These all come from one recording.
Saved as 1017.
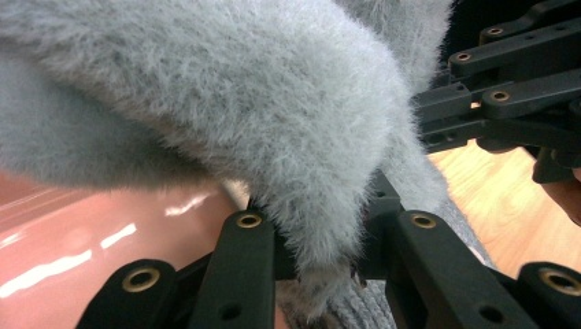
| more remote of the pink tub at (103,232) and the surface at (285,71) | pink tub at (103,232) |
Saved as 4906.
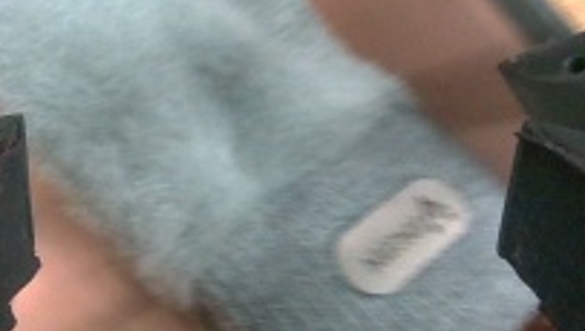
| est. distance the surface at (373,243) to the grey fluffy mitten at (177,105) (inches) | 2 |
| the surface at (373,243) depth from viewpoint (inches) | 6 |
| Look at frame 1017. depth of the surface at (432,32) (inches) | 5 |
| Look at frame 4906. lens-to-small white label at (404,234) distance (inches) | 6 |
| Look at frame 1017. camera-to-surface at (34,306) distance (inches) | 8 |
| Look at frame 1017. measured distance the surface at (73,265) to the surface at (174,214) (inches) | 3 |
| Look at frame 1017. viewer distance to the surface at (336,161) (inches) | 3 |
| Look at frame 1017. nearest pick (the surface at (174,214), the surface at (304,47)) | surface at (304,47) |
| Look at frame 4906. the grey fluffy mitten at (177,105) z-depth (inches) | 6 |
